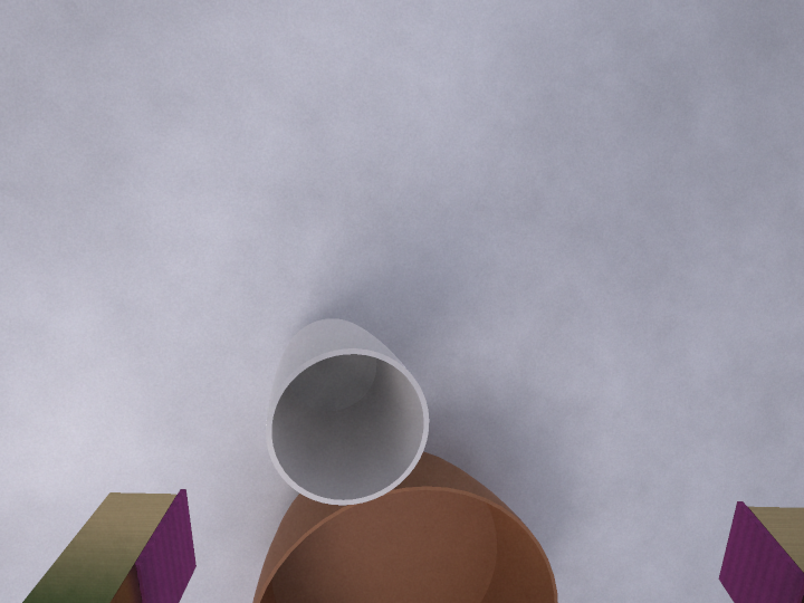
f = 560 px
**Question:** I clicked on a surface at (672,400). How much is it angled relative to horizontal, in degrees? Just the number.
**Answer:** 0

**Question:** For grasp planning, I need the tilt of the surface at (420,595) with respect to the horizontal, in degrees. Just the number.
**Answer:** 0

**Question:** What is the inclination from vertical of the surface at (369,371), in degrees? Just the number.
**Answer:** 89

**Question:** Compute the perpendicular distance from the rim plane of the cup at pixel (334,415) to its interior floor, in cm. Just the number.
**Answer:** 6.5

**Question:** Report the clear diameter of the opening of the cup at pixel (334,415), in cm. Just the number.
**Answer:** 4.3

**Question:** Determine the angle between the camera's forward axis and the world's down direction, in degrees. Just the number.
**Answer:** 14

